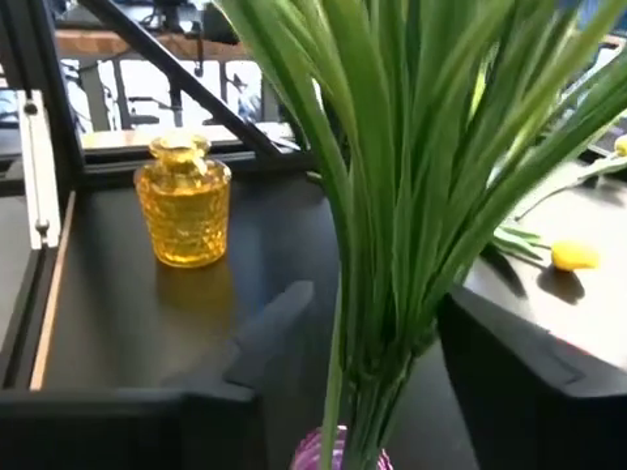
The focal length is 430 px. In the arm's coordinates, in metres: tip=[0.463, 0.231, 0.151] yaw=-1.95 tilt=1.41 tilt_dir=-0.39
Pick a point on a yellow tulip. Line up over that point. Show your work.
Yellow tulip: pixel (575, 256)
Spot straight below the gripper: (386, 303)
Error right in the image ≈ 0.203 m
Error up in the image ≈ 0.231 m
Image right, in the arm's axes = (cos(yaw), sin(yaw)) = (cos(-1.95), sin(-1.95)) = (-0.370, -0.929)
Image up, in the arm's axes = (-sin(yaw), cos(yaw)) = (0.929, -0.370)
Move = error right * image right + error up * image up = 0.203 * (-0.370, -0.929) + 0.231 * (0.929, -0.370) = (0.139, -0.274) m
New position = tip + move = (0.463, 0.231) + (0.139, -0.274) = (0.602, -0.043) m
Length of the move = sqrt(0.139^2 + (-0.274)^2) = 0.307 m
Lined up before moving (within 0.02 m)? 0.307 >= 0.02, so no
